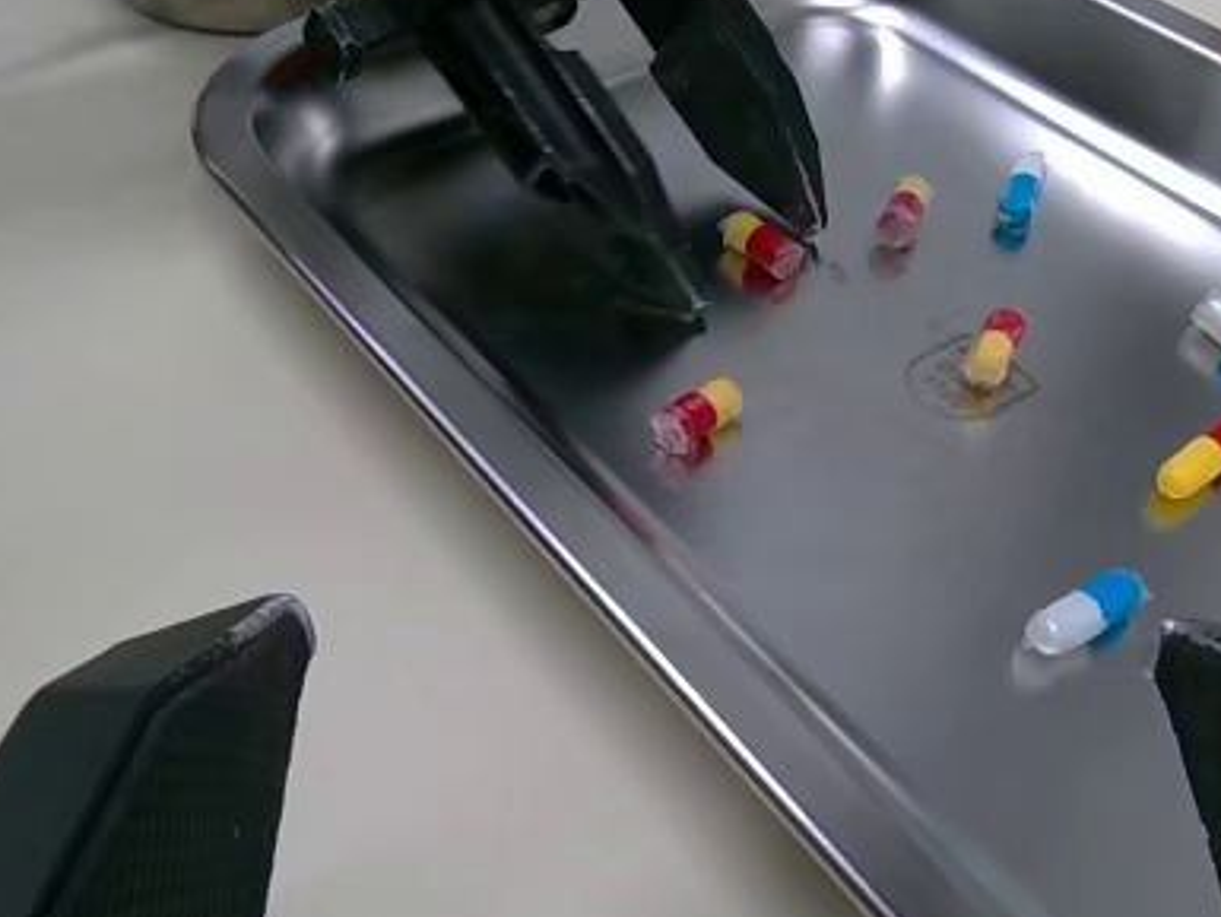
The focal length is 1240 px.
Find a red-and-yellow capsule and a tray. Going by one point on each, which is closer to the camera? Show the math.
Red-and-yellow capsule: at (991, 360), depth ≈ 22.8 cm
Tray: at (835, 582), depth ≈ 19.9 cm
Depths: 19.9 < 22.8
Closer: tray
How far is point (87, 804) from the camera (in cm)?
6.5
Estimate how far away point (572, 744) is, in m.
0.178
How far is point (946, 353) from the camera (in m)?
0.239
